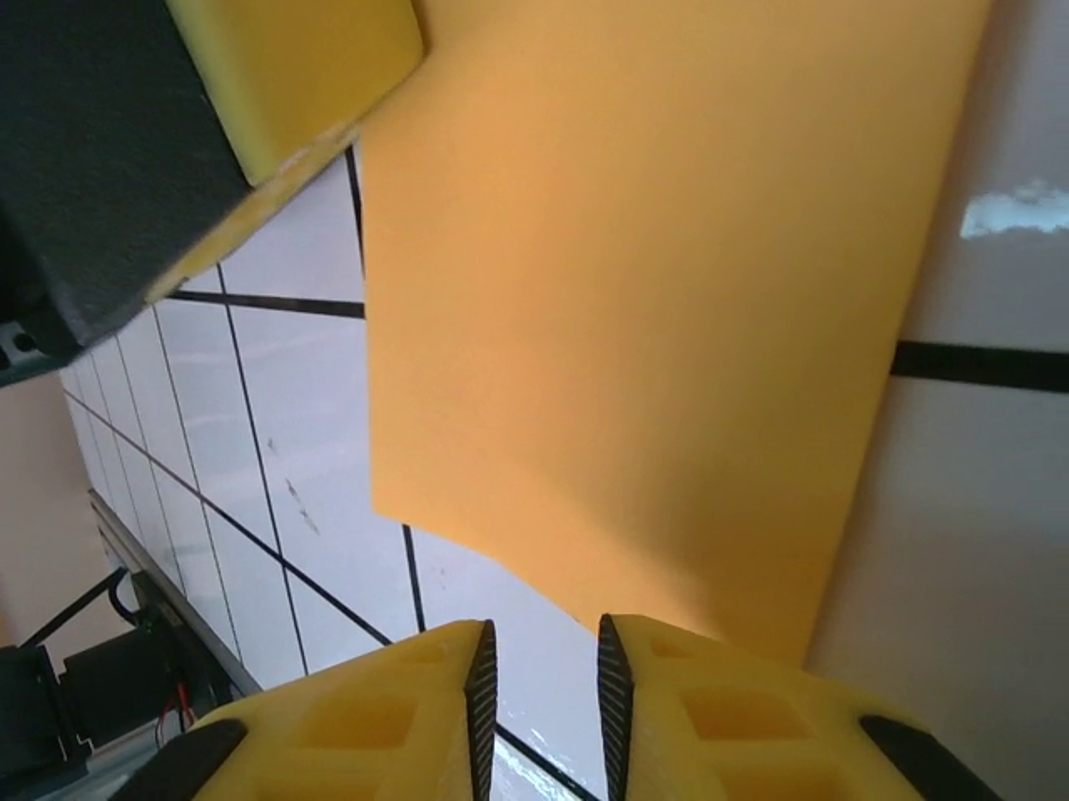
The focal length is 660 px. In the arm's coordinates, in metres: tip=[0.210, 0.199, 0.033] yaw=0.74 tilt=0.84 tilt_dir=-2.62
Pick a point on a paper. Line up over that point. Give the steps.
Paper: pixel (668, 301)
Spot straight below the gripper: (652, 586)
Gap right in the picture: about 0.001 m
Gap up in the picture: about 0.047 m
Picture right, in the arm's axes = (cos(yaw), sin(yaw)) = (cos(0.74), sin(0.74)) = (0.738, 0.674)
Picture up, in the arm's axes = (-sin(yaw), cos(yaw)) = (-0.674, 0.738)
Move = gap right * picture right + gap up * picture up = 0.001 * (0.738, 0.674) + 0.047 * (-0.674, 0.738) = (-0.031, 0.035) m
Goal = tip + move = (0.210, 0.199) + (-0.031, 0.035) = (0.179, 0.234) m
Distance to move = sqrt((-0.031)^2 + 0.035^2) = 0.047 m
Lined up to begin with (within 0.02 m)? 0.047 >= 0.02, so no
